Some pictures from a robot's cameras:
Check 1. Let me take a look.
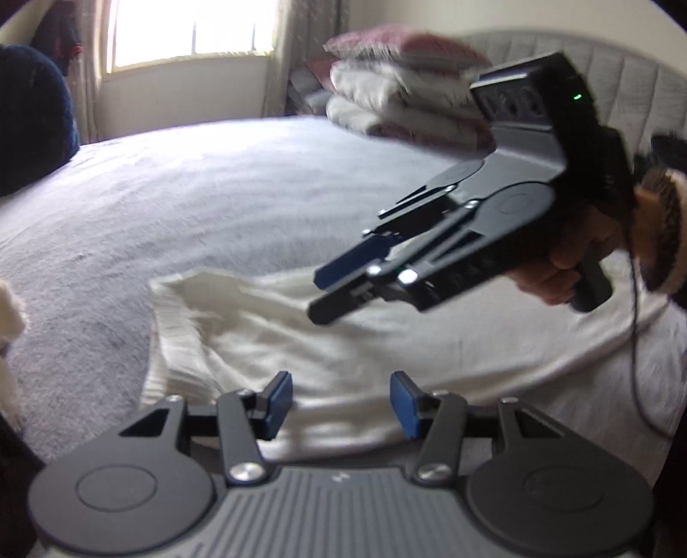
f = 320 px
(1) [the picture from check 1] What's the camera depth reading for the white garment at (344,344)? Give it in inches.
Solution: 8.2 inches
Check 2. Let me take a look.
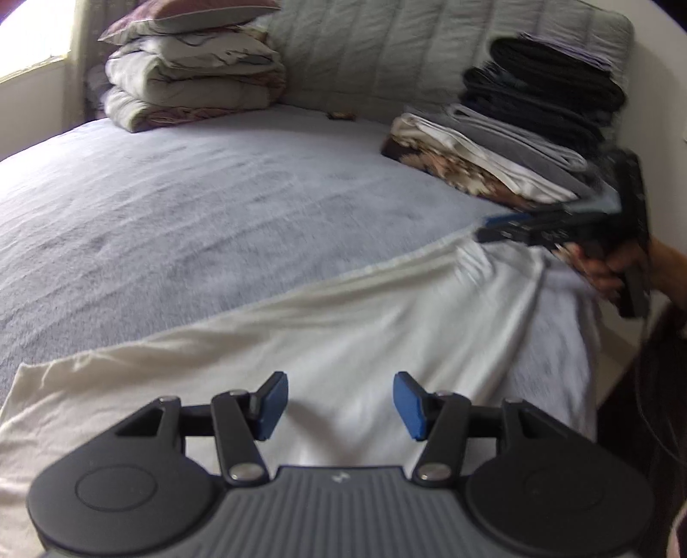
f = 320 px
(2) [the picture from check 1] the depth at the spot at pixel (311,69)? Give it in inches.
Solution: 77.6 inches
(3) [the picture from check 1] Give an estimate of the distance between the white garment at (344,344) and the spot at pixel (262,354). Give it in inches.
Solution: 2.1 inches
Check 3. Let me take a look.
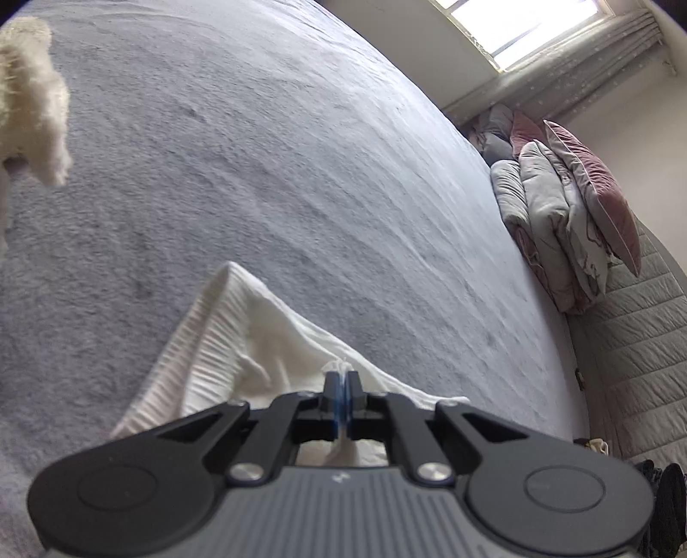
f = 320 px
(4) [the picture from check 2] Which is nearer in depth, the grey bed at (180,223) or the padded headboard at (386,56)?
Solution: the grey bed
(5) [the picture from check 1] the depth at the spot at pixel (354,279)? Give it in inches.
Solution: 6.9 inches
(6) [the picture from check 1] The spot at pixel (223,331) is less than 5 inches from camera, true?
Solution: no
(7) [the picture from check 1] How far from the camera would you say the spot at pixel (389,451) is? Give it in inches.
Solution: 5.9 inches
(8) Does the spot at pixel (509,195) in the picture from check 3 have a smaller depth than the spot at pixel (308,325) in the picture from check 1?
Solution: no
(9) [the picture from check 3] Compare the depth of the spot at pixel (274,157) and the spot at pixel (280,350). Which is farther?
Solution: the spot at pixel (274,157)
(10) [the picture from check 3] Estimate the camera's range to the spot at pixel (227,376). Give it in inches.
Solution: 5.7 inches
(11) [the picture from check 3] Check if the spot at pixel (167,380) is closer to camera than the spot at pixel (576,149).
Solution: yes
